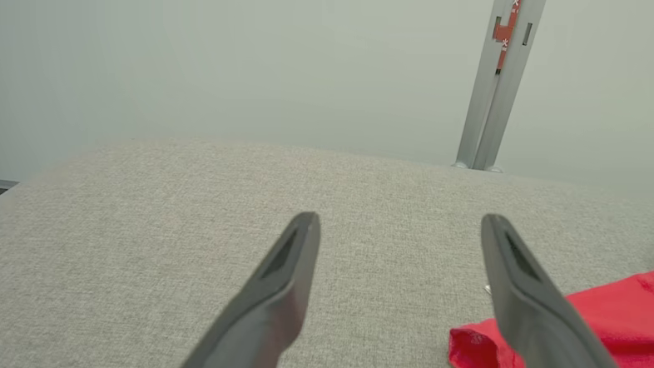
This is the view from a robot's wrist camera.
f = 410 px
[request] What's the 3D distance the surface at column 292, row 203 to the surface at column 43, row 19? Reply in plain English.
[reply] Approximately 64.8 centimeters.
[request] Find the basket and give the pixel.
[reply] No basket in view, so I can't say.
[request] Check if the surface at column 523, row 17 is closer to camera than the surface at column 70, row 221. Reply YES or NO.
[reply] NO.
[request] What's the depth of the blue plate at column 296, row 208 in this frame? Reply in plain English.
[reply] I can't spot any blue plate.
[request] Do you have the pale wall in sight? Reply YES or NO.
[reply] YES.
